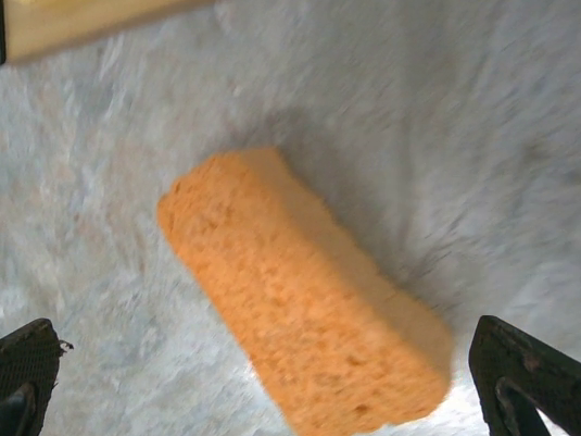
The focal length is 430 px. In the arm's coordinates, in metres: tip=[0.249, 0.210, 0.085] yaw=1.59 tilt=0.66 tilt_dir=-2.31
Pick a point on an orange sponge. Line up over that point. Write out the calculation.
Orange sponge: at (346, 352)
Where the gripper would land: (335, 292)
Error right in the image ≈ 0.004 m
Error up in the image ≈ -0.019 m
Image right, in the arm's axes = (cos(yaw), sin(yaw)) = (cos(1.59), sin(1.59)) = (-0.019, 1.000)
Image up, in the arm's axes = (-sin(yaw), cos(yaw)) = (-1.000, -0.019)
Move = error right * image right + error up * image up = 0.004 * (-0.019, 1.000) + (-0.019) * (-1.000, -0.019) = (0.019, 0.004) m
Goal = tip + move = (0.249, 0.210) + (0.019, 0.004) = (0.268, 0.214) m
Distance to move = sqrt(0.019^2 + 0.004^2) = 0.019 m
Lined up already (within 0.02 m)? 0.019 < 0.02, so yes
